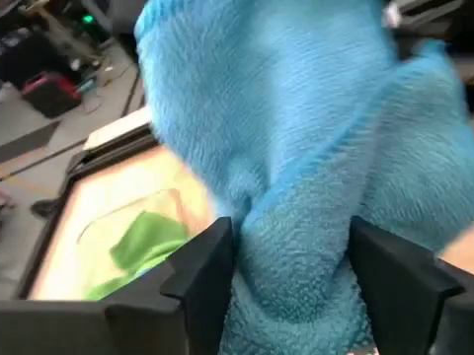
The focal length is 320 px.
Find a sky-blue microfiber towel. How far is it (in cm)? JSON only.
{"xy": [317, 128], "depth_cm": 9.3}
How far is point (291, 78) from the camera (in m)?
0.098
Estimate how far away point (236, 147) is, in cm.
10.3
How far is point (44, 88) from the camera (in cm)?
361.1
